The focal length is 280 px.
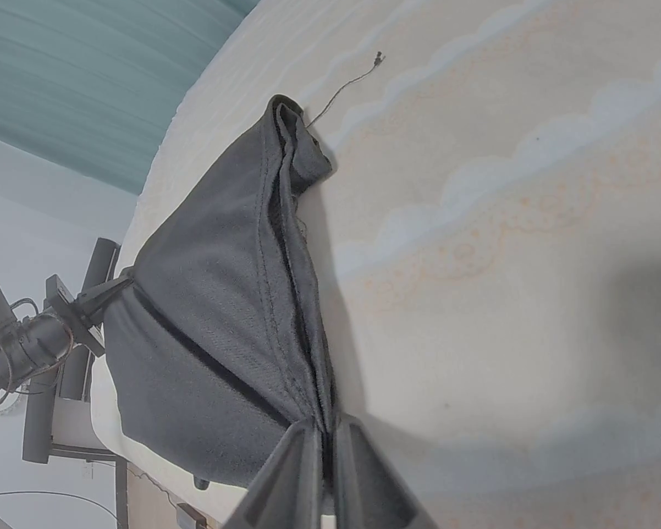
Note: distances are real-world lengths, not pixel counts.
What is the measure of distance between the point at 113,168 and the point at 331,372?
256.3cm

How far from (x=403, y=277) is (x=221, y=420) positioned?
109mm

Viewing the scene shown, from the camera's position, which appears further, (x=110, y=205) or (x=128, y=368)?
(x=110, y=205)

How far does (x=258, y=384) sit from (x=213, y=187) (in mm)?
139

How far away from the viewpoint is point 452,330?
72mm

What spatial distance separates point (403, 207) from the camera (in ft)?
0.323

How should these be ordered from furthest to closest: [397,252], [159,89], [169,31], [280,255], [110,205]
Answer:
[110,205], [159,89], [169,31], [280,255], [397,252]

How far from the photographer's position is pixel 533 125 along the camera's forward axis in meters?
0.073

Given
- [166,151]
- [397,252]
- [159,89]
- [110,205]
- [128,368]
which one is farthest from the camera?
[110,205]

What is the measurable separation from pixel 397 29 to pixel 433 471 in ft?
0.686

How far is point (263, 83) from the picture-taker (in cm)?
27.9

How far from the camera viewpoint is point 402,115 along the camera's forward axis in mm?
114

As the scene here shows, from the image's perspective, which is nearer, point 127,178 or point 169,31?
point 169,31

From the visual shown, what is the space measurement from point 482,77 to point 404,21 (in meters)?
0.089

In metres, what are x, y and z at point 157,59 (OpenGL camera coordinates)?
(-0.977, 1.181, -1.252)

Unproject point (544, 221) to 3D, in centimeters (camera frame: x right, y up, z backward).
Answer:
(5.6, 1.1, -6.4)

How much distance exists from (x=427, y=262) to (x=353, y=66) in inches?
5.66

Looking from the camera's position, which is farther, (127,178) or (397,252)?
(127,178)

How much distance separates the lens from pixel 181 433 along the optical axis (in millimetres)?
137

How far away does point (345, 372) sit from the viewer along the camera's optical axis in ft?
0.296

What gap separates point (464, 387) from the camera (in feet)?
0.211

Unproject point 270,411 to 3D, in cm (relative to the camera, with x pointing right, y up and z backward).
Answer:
(-2.4, -6.1, -10.8)

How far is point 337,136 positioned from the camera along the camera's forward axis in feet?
0.464
